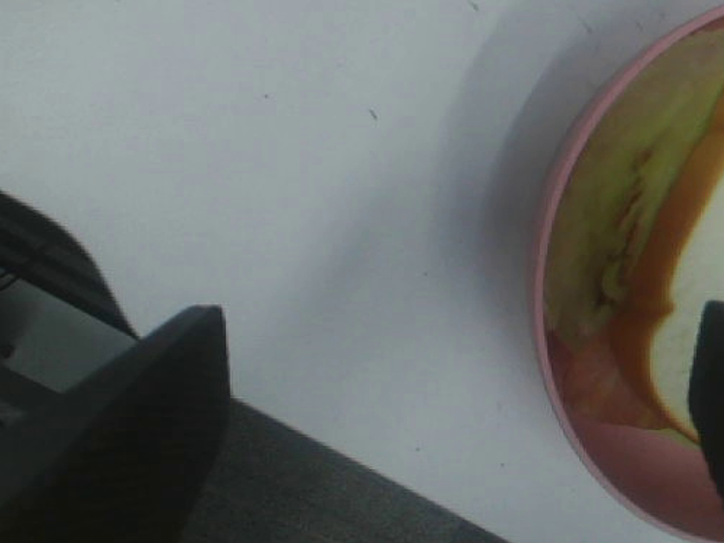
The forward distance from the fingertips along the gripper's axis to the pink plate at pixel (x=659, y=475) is 12.1 cm.
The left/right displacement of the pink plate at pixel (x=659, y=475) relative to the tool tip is 8.0 cm right.
